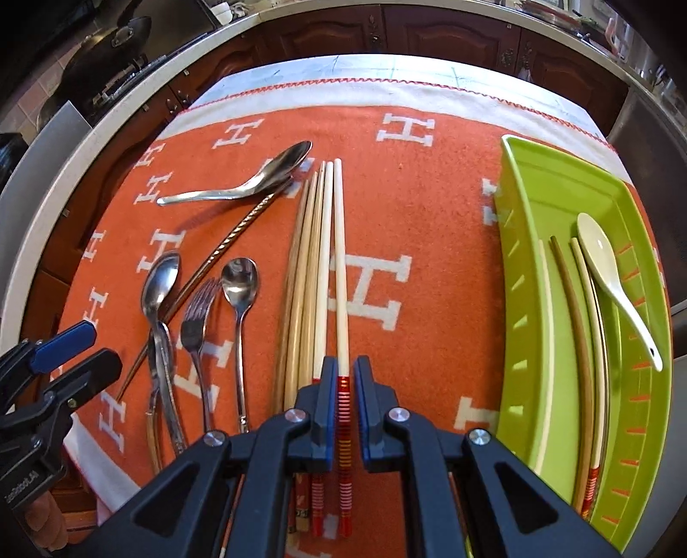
Depth of point (290, 164) from the viewer? -> 6.6 in.
How much is the distance from point (418, 234) to point (290, 164)? -> 4.0 in.
In terms of depth, which comes first from the camera: point (447, 207) or point (297, 490)? -> Point (297, 490).
If I'm looking through this camera, how far away is point (182, 301)? -> 6.3 in.
Determine the distance from point (308, 182) to point (440, 287). -> 4.6 in.
Find out if point (418, 234) is farther than 2.6 in from the camera
Write 1 for yes and 0 for no. -> 1
Could you tell me how far apart point (447, 207) and point (182, 301) really are? -> 7.5 in.
